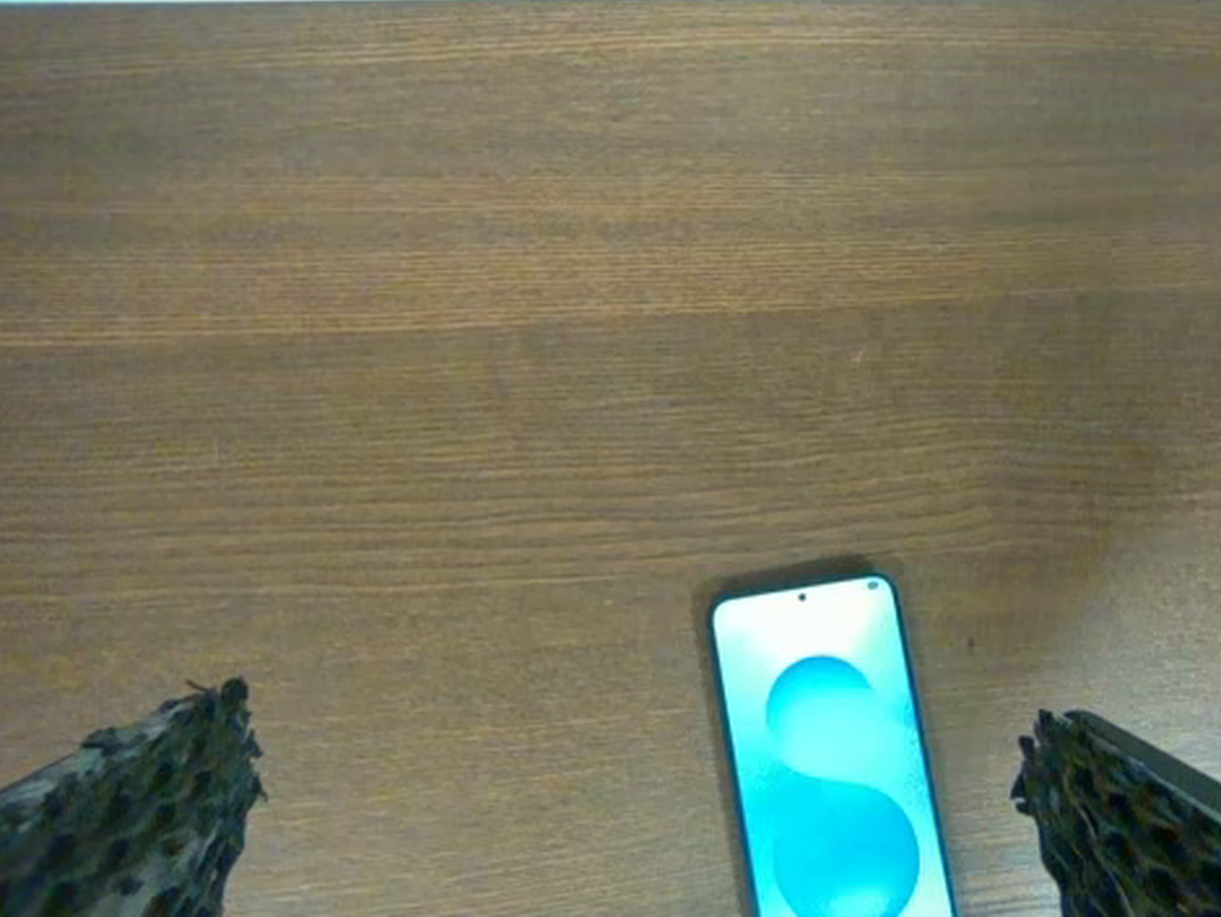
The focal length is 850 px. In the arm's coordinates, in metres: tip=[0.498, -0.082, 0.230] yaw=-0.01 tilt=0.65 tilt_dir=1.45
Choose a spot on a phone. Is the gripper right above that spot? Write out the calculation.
Phone: pixel (837, 803)
Going straight down, the gripper lands at: (603, 654)
Error right in the picture ≈ 0.089 m
Error up in the picture ≈ -0.055 m
Picture right, in the arm's axes = (cos(yaw), sin(yaw)) = (cos(-0.01), sin(-0.01)) = (1.000, -0.010)
Picture up, in the arm's axes = (-sin(yaw), cos(yaw)) = (0.010, 1.000)
Move = error right · picture right + error up · picture up = 0.089 · (1.000, -0.010) + (-0.055) · (0.010, 1.000) = (0.088, -0.056) m
Goal = tip + move = (0.498, -0.082) + (0.088, -0.056) = (0.586, -0.138) m
Distance to move = √(0.088² + (-0.056)²) = 0.104 m
Lined up (within 0.02 m)? 0.104 ≥ 0.02, so no
